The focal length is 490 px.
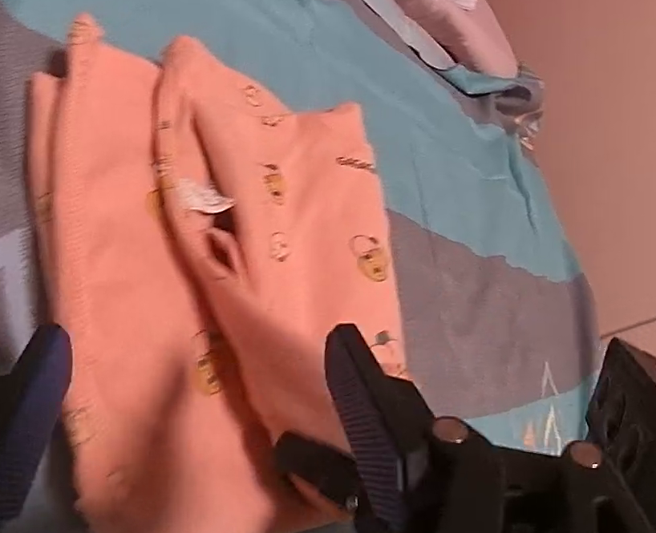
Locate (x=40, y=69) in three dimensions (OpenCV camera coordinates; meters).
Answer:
(-0.132, -0.092, 0.189)

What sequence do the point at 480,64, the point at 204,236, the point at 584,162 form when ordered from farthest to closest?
1. the point at 584,162
2. the point at 480,64
3. the point at 204,236

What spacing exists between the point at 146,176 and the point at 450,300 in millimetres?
296

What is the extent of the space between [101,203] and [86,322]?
5.1 centimetres

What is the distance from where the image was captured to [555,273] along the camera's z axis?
72.8 cm

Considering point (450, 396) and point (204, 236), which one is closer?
point (204, 236)

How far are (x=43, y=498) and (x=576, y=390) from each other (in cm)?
69.3

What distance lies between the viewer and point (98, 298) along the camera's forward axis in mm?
160

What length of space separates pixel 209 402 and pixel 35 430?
10.1 cm

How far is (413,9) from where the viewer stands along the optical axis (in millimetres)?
649

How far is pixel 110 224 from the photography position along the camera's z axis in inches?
6.89

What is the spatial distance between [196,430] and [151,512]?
0.04m

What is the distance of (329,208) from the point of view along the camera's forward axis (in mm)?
270

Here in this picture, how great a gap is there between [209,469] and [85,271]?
86 millimetres

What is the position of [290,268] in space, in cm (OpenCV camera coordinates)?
(-1.7, 0.1, 23.1)

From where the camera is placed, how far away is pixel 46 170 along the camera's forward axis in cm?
16.9

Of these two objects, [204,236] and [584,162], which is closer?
[204,236]

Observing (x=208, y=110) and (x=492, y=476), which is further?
(x=208, y=110)

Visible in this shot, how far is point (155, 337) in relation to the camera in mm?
171

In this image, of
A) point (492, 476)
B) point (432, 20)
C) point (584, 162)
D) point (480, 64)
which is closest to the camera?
point (492, 476)

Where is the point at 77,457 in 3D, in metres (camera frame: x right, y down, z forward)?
(-0.074, 0.062, 0.131)

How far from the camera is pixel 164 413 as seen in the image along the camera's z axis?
0.531 ft

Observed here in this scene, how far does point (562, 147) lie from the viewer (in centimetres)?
135.7
